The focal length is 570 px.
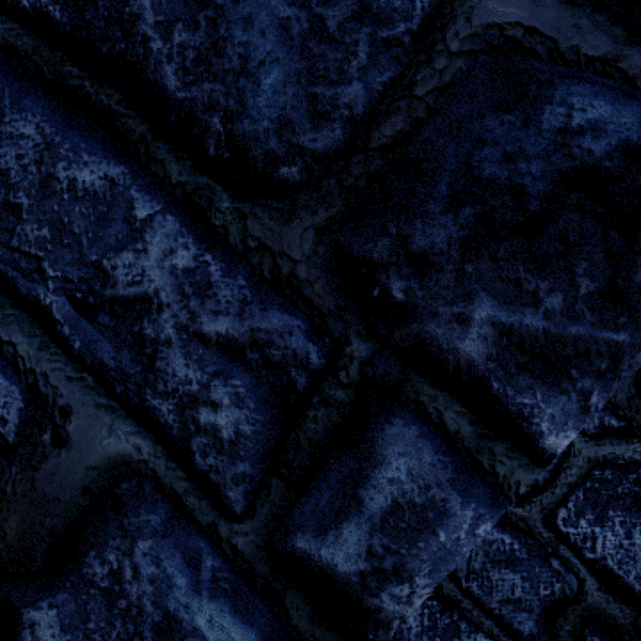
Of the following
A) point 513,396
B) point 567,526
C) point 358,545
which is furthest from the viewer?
point 567,526

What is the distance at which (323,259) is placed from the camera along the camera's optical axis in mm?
1037

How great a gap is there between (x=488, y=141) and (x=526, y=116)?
0.07 meters

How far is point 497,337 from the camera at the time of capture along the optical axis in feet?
3.28

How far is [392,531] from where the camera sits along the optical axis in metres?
1.08

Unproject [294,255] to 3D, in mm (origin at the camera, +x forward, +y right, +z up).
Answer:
(1045, -50, 126)

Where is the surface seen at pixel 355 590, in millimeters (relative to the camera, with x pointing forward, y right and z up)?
(1102, 57, -473)

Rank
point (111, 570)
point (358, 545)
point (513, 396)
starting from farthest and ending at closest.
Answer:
point (111, 570)
point (358, 545)
point (513, 396)

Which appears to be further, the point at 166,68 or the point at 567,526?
the point at 567,526

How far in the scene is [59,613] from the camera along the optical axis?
3.92ft

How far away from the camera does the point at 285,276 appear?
3.45 feet

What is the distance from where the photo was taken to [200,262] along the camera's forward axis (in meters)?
1.08

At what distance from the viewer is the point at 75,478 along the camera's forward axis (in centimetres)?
116

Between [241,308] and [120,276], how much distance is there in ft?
0.85

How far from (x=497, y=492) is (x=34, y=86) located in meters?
1.20

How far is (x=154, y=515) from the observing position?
3.74 ft

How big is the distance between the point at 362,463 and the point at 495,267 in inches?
16.4

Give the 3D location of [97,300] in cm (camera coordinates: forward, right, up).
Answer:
(112, -45, 5)

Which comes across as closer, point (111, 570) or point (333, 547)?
point (333, 547)

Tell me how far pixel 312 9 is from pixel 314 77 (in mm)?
128

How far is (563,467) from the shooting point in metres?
2.58

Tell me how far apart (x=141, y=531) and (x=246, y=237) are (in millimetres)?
604

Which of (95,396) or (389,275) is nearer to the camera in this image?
(389,275)
